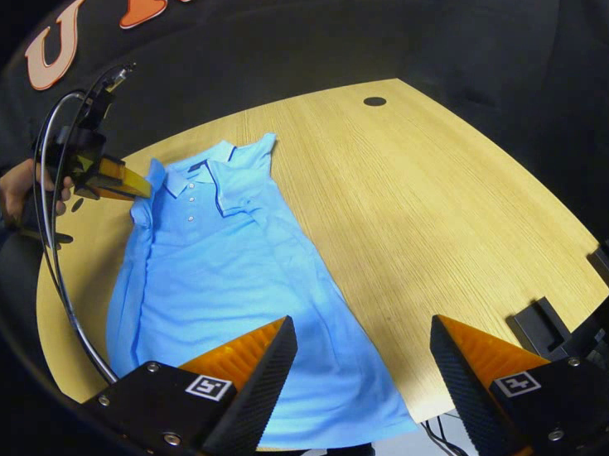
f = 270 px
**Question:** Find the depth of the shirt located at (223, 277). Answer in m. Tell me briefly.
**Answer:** It's 0.298 metres away.

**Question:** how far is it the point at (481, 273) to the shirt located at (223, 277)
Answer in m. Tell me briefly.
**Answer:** My estimate is 0.288 metres.

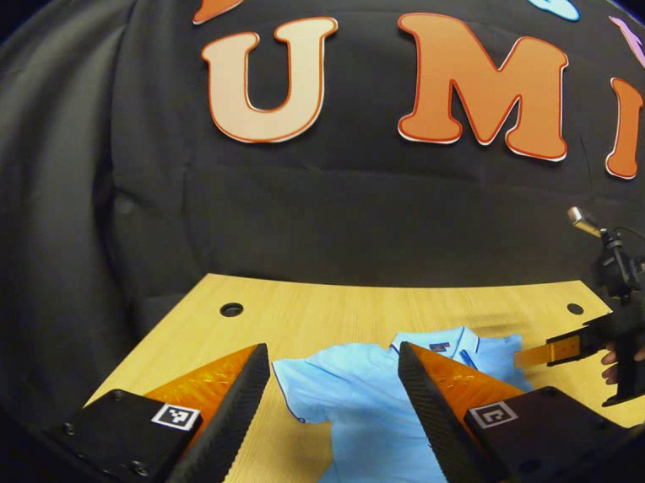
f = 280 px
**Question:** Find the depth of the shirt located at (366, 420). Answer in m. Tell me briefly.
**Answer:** It's 0.284 metres away.

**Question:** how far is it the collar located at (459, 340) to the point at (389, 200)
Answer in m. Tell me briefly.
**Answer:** My estimate is 0.334 metres.

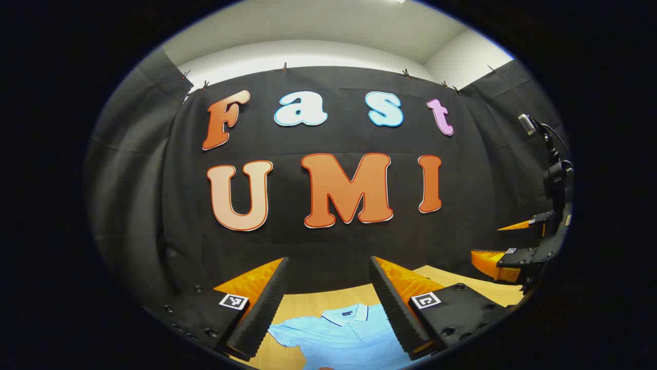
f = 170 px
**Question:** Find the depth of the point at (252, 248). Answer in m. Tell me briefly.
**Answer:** It's 0.575 metres away.

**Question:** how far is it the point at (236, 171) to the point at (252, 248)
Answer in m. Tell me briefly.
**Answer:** My estimate is 0.360 metres.

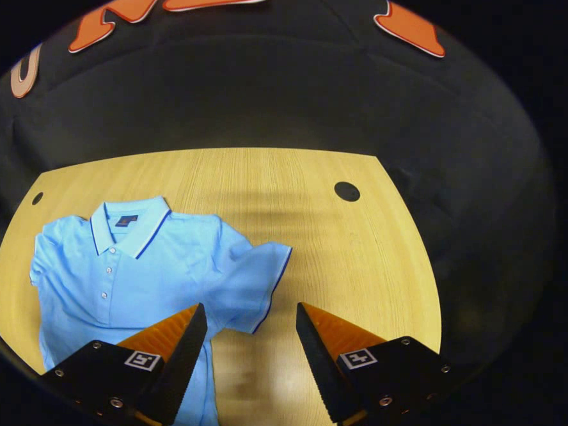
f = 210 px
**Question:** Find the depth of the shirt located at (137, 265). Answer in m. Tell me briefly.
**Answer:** It's 0.218 metres away.

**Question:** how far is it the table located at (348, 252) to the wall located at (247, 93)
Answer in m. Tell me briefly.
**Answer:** My estimate is 0.332 metres.

